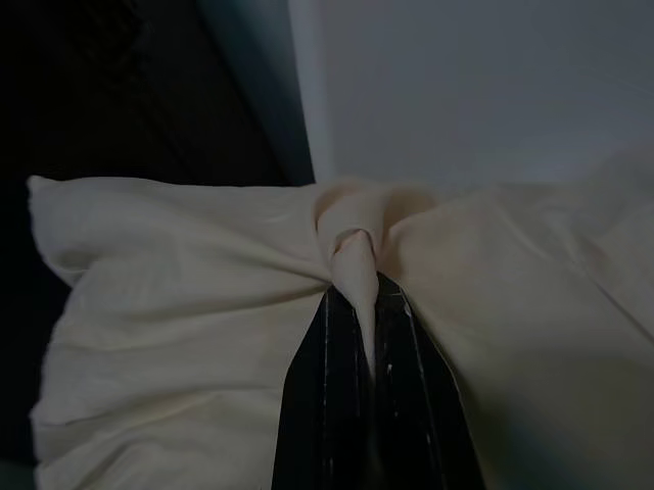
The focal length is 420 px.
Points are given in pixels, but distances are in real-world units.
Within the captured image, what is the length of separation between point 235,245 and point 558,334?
88 millimetres

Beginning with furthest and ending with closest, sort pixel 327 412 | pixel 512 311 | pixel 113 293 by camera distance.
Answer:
pixel 113 293
pixel 512 311
pixel 327 412

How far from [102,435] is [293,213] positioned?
88 mm

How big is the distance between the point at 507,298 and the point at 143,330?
108 millimetres

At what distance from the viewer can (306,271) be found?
0.115 meters

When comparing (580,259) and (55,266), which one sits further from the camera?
(55,266)

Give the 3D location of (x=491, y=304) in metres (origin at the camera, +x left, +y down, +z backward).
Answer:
(-0.038, 0.014, -0.098)

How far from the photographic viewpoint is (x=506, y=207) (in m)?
0.113

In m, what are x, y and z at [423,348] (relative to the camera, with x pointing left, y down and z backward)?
(-0.018, 0.020, -0.079)

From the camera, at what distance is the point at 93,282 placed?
14.7 centimetres

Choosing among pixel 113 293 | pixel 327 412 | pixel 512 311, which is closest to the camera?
pixel 327 412

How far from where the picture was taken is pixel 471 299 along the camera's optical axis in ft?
0.325

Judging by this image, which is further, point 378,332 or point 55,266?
point 55,266

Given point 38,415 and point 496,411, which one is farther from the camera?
point 38,415

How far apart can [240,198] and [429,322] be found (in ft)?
0.256

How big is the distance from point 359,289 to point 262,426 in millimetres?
51

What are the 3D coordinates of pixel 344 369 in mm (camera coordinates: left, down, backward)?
(-3, 23, -76)

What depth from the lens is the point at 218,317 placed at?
126mm

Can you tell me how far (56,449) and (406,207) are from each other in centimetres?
13.0

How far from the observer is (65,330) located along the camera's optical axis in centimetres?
14.4

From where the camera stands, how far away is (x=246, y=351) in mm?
118

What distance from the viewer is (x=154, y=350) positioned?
0.128 meters

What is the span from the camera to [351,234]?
10.4 cm
